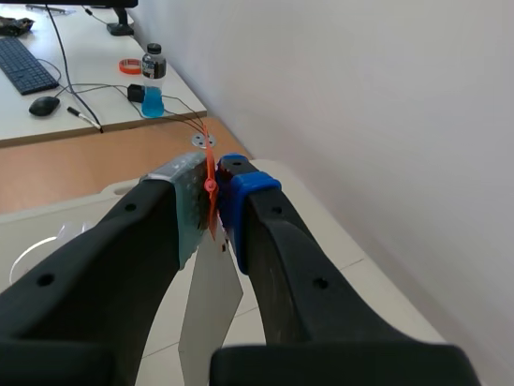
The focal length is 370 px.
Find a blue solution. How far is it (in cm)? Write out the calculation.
Location: (154, 102)
Opposite edges: (152, 87), (152, 117)
Size in the image = 117 − 87 = 30 px
True size ≈ 9.2 cm
Distance = focal length × true size / size in the image = 370 × 9.2 / 30 = 113.5 cm
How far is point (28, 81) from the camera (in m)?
1.147
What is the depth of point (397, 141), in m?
0.656
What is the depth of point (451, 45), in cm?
54.3
